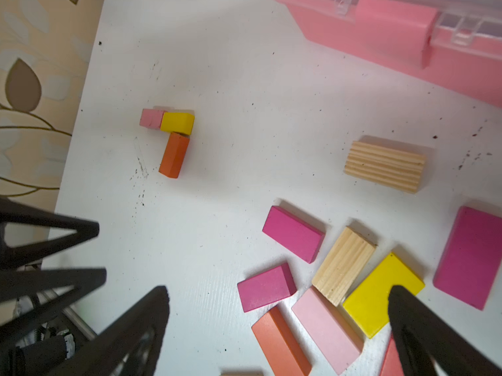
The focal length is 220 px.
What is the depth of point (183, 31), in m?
0.391
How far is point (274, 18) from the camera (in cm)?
29.4
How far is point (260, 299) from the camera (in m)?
0.226
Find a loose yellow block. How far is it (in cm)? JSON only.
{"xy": [373, 295], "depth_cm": 18.1}
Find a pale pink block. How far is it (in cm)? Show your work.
Location: (326, 327)
Edges: (312, 339), (344, 317)
Apparent size = sqrt((344 - 312)^2 + (339 - 317)^2) = 39 px
True size ≈ 3.3 cm
Depth = focal length * true size / apparent size = 220 * 3.3 / 39 = 18.6 cm
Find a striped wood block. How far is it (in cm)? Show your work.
Location: (343, 266)
Edges: (323, 295), (362, 235)
Apparent size = sqrt((362 - 323)^2 + (295 - 235)^2) = 72 px
True size ≈ 6.1 cm
Depth = focal length * true size / apparent size = 220 * 6.1 / 72 = 18.6 cm
